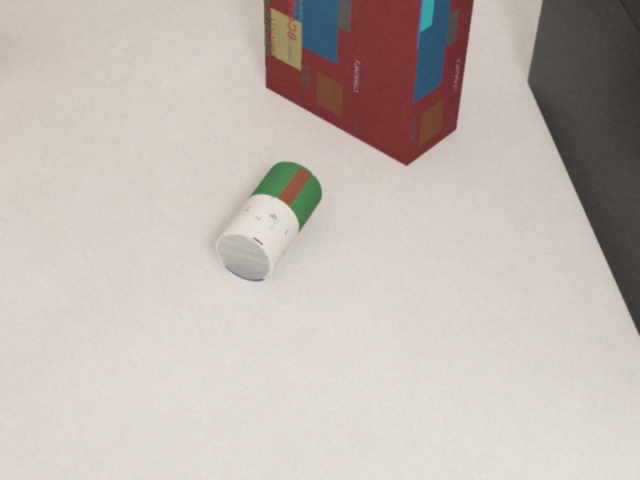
Guess how far the battery seen at (x=269, y=221) is from the lens. Give it in m. Round it. 0.41 metres
Can you estimate how far the battery seen at (x=269, y=221) is from the surface at (x=456, y=105) in m? Round it. 0.13 metres
Tell me how far into the scene the surface at (x=456, y=105) sits, measured from the camera. Give it in m. Round it. 0.49 metres
I want to know how far the surface at (x=581, y=94) is from the camera. Give it in m. Round it. 0.45 metres
The surface at (x=197, y=197) is how far from the camera in m? Round it. 0.46 metres
Could you estimate how far the surface at (x=267, y=207) is from the camera in m? Round it. 0.42 metres
